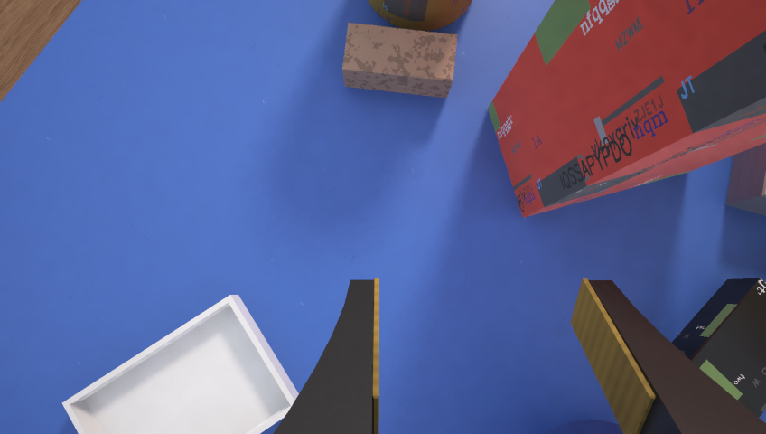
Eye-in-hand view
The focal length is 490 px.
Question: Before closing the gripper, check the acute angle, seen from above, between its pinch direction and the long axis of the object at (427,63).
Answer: 6°

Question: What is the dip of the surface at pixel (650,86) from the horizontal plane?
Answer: 90°

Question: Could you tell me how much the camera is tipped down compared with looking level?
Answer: 81°

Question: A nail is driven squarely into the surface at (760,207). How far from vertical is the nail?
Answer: 90°

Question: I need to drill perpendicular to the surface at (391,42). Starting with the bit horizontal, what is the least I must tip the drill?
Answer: 90°

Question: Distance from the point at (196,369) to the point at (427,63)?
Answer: 0.22 metres

